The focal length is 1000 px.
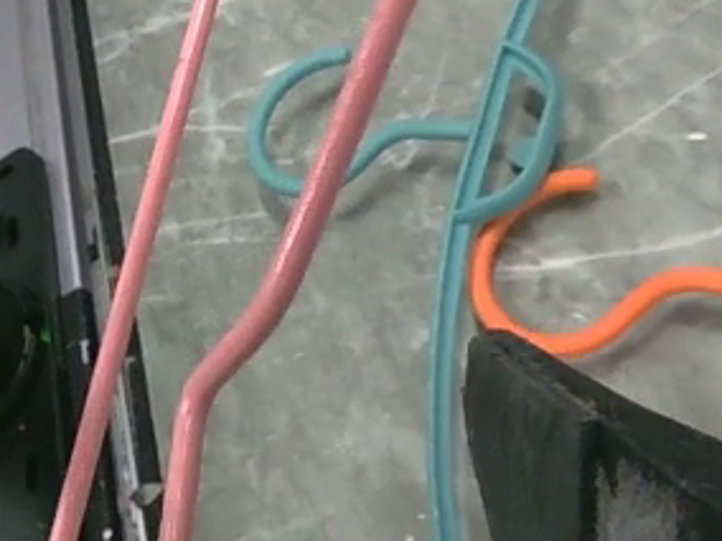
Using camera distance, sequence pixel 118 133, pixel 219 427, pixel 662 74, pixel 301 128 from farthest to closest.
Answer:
pixel 118 133, pixel 301 128, pixel 219 427, pixel 662 74

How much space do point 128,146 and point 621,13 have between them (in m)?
0.204

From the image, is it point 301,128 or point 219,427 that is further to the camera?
point 301,128

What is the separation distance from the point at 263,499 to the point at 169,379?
63mm

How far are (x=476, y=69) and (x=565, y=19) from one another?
3.3 centimetres

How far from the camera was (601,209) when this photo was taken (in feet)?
1.015

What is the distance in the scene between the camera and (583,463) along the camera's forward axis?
104 mm

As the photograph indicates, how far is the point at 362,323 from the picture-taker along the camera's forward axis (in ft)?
1.089

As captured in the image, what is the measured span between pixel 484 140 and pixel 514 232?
0.099 ft

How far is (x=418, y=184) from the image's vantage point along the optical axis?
343 mm

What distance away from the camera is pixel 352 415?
1.053ft

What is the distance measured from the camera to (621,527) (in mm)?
95

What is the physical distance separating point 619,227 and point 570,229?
0.014 meters

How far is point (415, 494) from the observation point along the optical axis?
0.302 m

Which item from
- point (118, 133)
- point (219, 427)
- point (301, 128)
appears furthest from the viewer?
point (118, 133)

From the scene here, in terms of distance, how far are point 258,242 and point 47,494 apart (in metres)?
0.118

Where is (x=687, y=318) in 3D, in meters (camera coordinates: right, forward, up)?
(0.087, 0.286, -0.013)

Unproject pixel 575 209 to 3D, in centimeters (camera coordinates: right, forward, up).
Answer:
(6.4, 31.3, 1.9)

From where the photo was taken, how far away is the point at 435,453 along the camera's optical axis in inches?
11.86

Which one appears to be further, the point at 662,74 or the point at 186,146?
the point at 186,146

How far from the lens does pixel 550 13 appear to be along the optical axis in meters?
0.345

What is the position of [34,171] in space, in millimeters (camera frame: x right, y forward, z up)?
(-144, 426, 44)
